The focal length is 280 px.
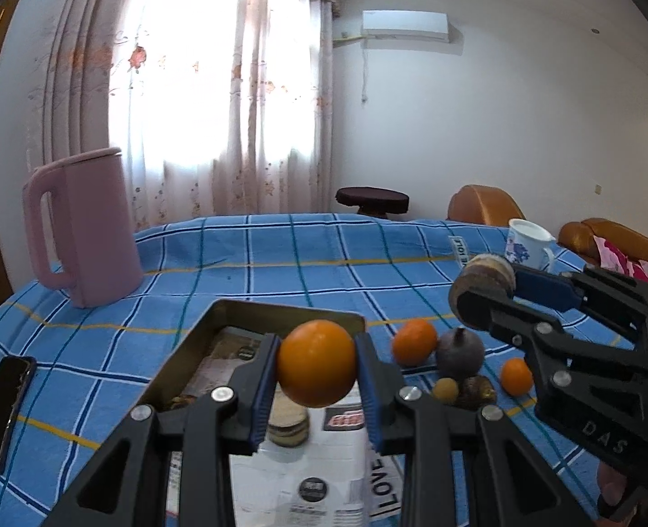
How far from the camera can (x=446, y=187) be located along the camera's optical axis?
231.9 centimetres

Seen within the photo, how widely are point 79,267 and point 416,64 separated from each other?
9.139 ft

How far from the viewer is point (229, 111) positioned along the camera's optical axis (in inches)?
46.83

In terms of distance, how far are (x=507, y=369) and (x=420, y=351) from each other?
92 millimetres

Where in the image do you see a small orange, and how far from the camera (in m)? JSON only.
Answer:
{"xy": [515, 377], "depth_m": 0.193}

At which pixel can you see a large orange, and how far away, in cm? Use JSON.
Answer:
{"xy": [317, 362], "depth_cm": 9.8}

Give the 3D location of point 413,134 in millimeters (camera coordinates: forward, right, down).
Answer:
(2257, 832, -1189)

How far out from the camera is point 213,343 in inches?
9.92

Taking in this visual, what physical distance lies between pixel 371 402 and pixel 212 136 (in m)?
1.411

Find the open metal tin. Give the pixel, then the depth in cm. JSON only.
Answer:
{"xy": [216, 319], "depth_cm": 25.8}

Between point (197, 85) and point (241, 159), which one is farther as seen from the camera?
point (241, 159)

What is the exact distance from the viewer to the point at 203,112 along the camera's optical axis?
1.073 meters

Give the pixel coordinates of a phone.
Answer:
(1, 412)

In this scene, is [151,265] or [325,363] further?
[151,265]

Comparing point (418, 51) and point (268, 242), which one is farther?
point (418, 51)

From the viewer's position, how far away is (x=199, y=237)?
0.431 meters

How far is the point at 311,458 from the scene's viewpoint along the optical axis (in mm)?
154

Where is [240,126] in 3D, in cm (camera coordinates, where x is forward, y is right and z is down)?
(128.4, -43.3, -72.5)

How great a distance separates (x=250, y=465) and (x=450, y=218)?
7.111 ft

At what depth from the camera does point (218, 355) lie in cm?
24.2

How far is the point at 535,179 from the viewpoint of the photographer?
196.6cm

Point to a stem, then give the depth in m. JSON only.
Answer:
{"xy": [460, 335], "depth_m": 0.215}

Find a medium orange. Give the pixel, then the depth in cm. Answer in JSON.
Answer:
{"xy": [413, 341], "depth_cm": 23.2}
